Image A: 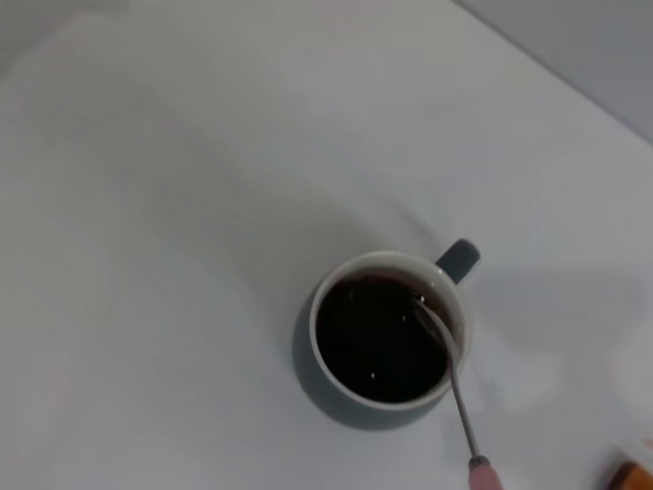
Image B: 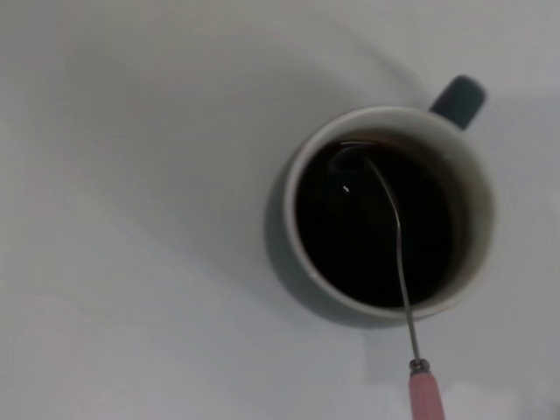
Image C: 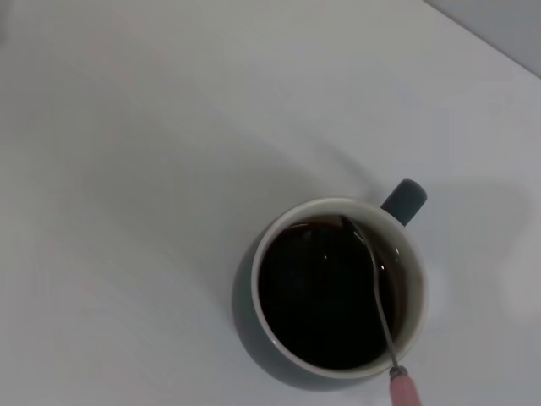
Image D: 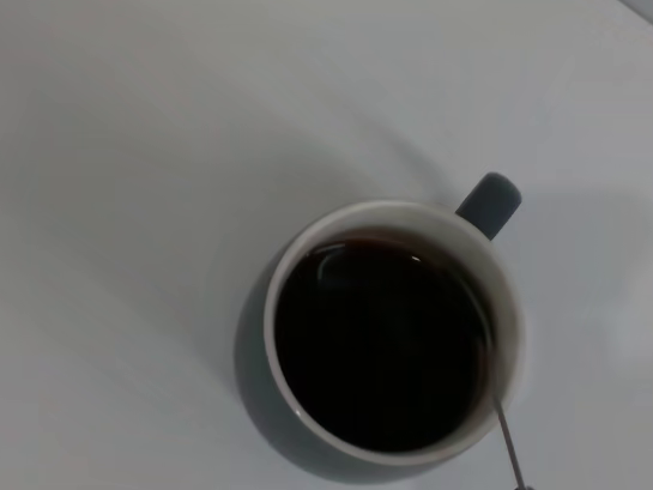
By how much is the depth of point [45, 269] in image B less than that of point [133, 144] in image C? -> 59 millimeters.
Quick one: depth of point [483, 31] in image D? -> 342 millimeters.
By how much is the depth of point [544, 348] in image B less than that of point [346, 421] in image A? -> 92 millimeters.
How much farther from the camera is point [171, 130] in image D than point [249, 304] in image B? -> 40 millimeters.
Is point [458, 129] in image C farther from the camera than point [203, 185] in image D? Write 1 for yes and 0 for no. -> 1
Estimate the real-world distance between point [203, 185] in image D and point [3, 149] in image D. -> 78 millimeters.
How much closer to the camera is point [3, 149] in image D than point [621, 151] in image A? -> 149 millimeters.
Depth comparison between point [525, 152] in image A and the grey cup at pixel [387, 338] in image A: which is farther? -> Point [525, 152] in image A.
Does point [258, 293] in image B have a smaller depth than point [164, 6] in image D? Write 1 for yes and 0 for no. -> 1
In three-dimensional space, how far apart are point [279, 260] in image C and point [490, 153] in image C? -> 166 millimeters.
